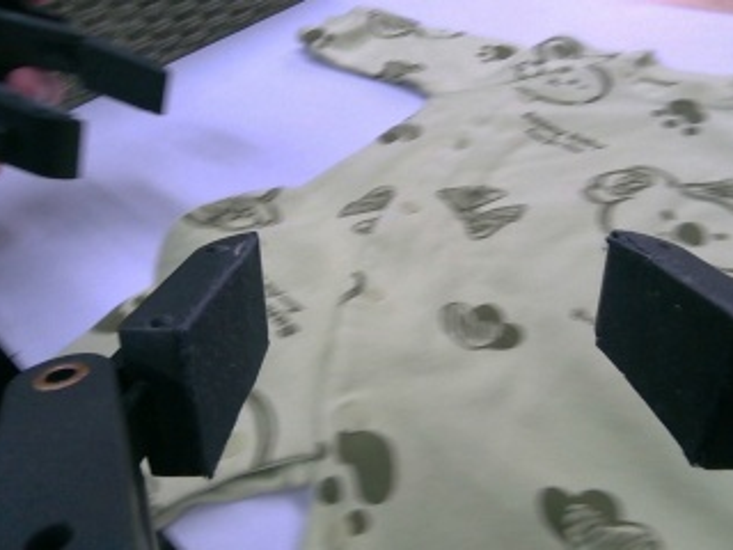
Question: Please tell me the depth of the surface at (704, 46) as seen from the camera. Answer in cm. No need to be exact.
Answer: around 34 cm

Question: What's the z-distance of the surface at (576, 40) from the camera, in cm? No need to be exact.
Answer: around 35 cm

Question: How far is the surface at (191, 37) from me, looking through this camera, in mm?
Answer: around 432 mm

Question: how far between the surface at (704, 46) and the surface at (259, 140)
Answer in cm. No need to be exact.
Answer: around 32 cm

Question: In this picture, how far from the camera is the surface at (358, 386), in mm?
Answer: around 182 mm

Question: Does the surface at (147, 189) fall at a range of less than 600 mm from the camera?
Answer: yes

